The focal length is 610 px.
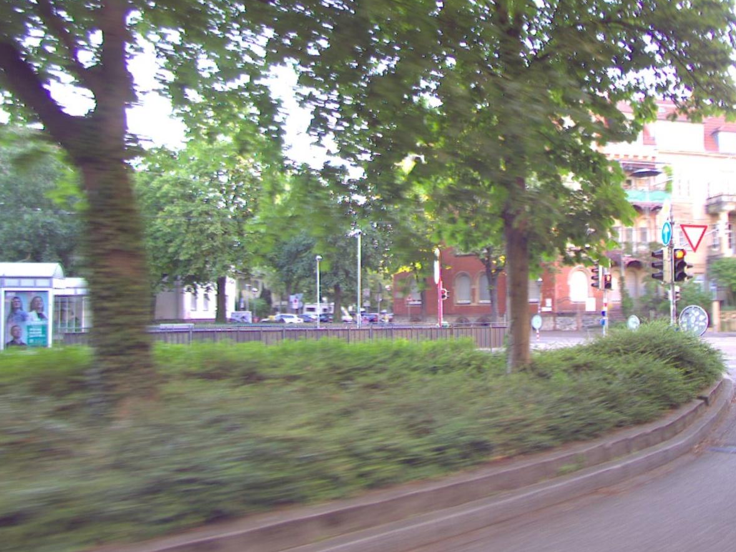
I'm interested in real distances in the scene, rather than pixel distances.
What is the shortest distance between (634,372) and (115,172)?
7.21 m

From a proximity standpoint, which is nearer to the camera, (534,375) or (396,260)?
(396,260)

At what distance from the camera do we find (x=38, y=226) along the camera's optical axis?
3640cm

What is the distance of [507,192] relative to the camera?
26.0 feet

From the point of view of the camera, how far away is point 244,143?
11.2m

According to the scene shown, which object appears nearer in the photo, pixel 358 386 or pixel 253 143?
pixel 358 386

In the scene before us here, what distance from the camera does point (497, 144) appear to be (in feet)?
22.3

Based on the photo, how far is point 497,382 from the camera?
857 centimetres

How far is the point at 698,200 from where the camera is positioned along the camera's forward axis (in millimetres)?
49096

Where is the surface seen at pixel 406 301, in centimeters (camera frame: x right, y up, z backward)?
(310, -200, -4871)

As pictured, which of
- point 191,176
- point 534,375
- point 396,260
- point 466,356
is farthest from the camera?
point 191,176

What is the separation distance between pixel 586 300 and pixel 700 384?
117ft

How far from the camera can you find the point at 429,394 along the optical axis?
20.6ft

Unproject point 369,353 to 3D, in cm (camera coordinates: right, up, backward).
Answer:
(4, -117, -965)

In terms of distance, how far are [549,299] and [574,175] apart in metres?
35.6

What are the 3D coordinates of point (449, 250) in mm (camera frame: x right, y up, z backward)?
(7053, 2056, -52373)

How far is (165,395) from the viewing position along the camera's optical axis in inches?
265

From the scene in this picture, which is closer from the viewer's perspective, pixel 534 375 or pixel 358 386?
pixel 358 386

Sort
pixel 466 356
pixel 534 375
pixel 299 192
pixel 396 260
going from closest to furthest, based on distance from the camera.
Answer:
pixel 396 260
pixel 299 192
pixel 534 375
pixel 466 356

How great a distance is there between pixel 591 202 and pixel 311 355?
4.84 m

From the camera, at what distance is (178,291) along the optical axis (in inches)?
2298

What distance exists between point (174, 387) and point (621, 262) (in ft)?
151

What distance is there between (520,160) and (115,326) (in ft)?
17.6
